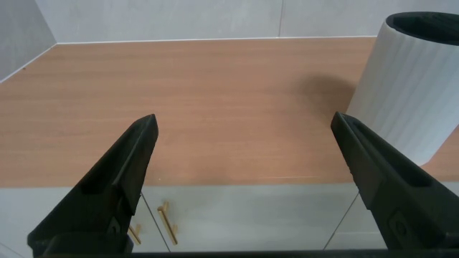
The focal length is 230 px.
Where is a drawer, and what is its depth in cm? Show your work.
Pixel: (232, 218)
Opposite edges: (154, 219), (342, 216)
Size in pixels = √((342 - 154)² + (219 - 216)²) = 188 px
True size ≈ 40.1 cm
Distance = focal length × true size / size in pixels = 230 × 40.1 / 188 = 49.1 cm
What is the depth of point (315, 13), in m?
0.772
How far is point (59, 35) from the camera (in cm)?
78.9
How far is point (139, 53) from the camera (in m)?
0.735
